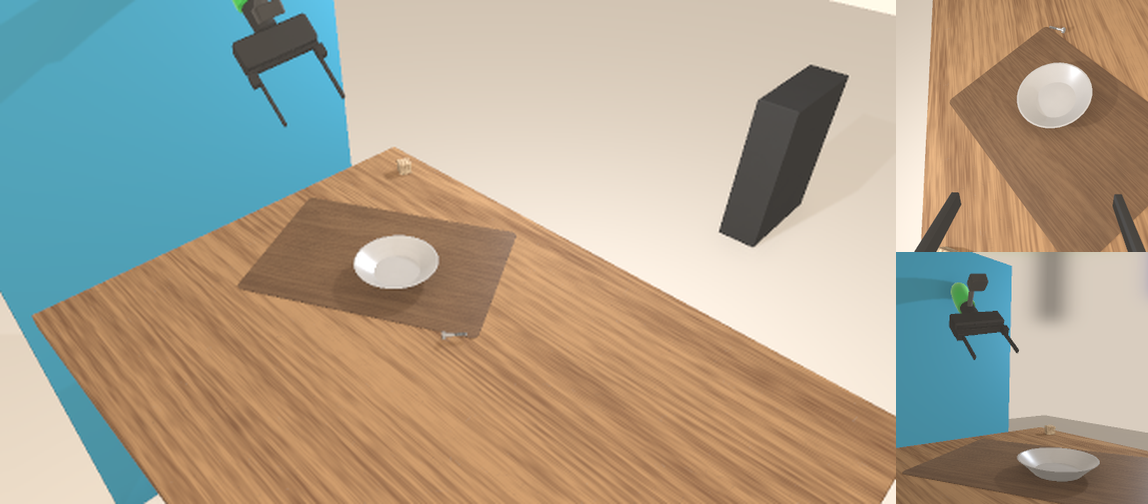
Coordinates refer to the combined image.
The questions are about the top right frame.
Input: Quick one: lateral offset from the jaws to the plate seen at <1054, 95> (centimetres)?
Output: right by 1.4
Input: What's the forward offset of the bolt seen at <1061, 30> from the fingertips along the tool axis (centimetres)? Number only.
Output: 41.9
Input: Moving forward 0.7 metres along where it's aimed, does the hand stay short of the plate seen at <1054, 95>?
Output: No.
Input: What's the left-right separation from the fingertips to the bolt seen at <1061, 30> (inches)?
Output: right by 1.2
